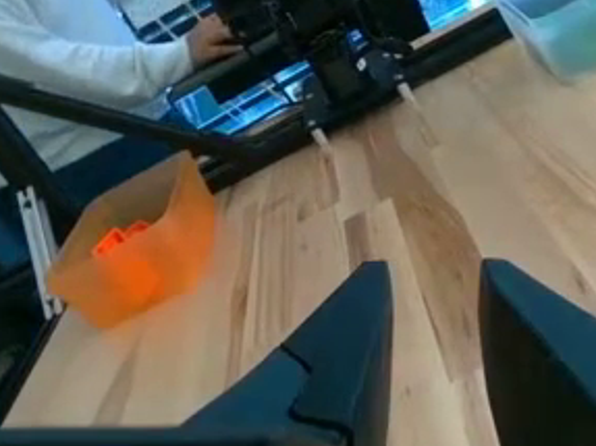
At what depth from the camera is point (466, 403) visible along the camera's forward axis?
33.1 centimetres

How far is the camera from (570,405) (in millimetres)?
65

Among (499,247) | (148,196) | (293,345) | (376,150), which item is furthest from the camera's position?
(148,196)

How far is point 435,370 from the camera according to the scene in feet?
1.187

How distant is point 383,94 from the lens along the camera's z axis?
0.733 meters

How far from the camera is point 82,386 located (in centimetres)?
56.6

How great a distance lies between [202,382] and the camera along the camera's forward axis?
475 millimetres

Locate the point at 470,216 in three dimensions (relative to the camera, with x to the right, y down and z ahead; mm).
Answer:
(122, -5, 465)

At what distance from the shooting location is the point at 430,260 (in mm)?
449

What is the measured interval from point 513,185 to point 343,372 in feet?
1.397

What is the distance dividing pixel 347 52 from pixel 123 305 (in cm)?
34.5

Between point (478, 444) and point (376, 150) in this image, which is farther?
point (376, 150)

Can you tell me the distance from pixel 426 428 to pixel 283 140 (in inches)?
19.13

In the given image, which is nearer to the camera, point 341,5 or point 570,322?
point 570,322

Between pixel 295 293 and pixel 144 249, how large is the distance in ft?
0.510

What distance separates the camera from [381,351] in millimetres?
85

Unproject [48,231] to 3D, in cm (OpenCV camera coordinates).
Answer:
(-27.2, 0.7, 78.3)

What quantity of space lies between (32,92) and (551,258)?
58.1 centimetres

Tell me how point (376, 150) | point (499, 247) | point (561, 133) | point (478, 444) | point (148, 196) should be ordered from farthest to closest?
point (148, 196)
point (376, 150)
point (561, 133)
point (499, 247)
point (478, 444)

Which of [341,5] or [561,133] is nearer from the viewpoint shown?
[561,133]

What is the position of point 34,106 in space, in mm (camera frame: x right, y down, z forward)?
(-277, -125, 743)

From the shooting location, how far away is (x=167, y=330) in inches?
22.40

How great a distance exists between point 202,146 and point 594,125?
44.0cm
